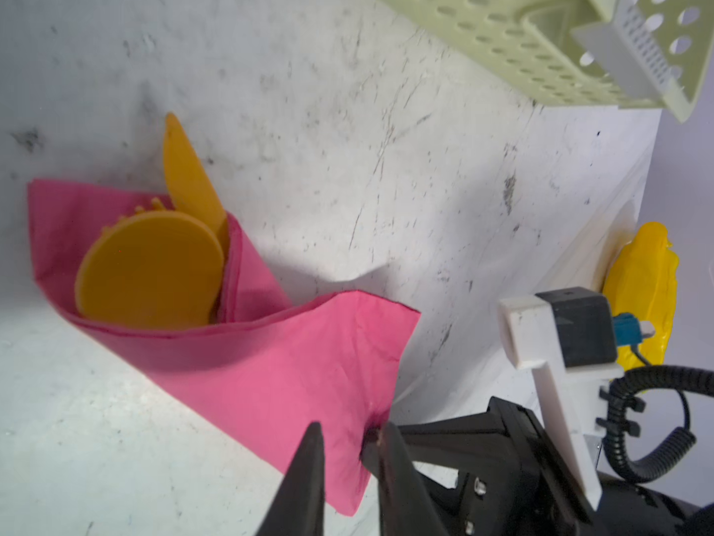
> Please report the distance between the lens and the point at [475, 295]. Use centimeters.
About 25.3 cm.
> What is the depth value of the point at [303, 375] (centimeters)?
About 15.9 cm.
> Depth comparison between the knife blade at pixel [186, 175] and the slanting roll at pixel [280, 371]: which is farther?
The slanting roll.
> depth of the point at [22, 225]
Use centimeters.
About 9.5 cm.
> Depth reading at the point at [2, 156] (centimeters)?
About 8.9 cm.
